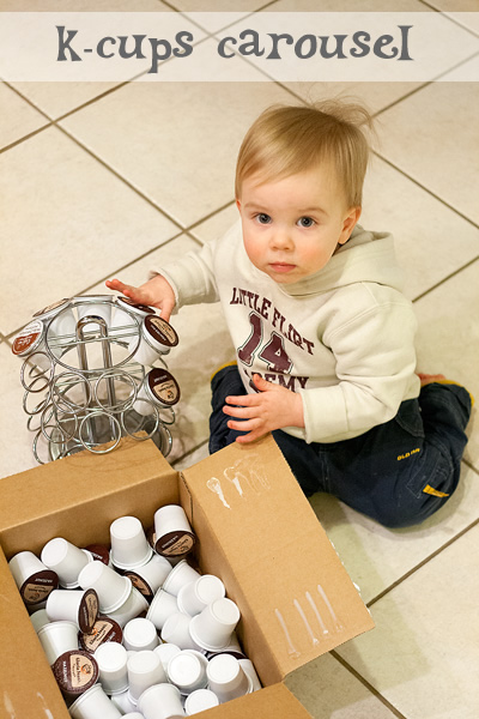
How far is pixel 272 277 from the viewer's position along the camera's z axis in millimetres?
1017

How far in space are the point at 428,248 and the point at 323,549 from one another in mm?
704

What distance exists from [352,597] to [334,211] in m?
0.40

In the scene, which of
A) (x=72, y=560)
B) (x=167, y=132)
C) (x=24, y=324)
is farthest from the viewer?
(x=167, y=132)

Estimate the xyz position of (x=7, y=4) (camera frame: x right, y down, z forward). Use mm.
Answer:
(-467, -715, 1815)

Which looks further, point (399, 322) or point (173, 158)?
point (173, 158)

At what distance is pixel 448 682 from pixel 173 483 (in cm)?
42

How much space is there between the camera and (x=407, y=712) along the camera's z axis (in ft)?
3.53

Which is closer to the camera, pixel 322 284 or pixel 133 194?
pixel 322 284

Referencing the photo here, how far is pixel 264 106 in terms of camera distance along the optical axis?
166 centimetres

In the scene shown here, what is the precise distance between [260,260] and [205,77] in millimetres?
849

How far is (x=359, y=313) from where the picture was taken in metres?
1.02

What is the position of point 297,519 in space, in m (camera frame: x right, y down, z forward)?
(0.06, 0.17, 0.96)

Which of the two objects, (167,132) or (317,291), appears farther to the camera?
(167,132)

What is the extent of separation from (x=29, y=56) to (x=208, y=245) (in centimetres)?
78

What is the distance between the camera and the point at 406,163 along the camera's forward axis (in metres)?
1.60

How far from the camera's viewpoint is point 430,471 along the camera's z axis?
3.85 ft

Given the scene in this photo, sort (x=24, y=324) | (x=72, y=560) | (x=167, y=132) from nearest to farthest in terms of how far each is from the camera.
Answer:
(x=72, y=560), (x=24, y=324), (x=167, y=132)

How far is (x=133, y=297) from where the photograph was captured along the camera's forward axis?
3.71 feet

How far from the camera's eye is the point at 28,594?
1000 millimetres

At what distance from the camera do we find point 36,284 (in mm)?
1426

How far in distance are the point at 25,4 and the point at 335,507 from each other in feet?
4.01

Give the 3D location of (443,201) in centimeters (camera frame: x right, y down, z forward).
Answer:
(35, -27, 156)
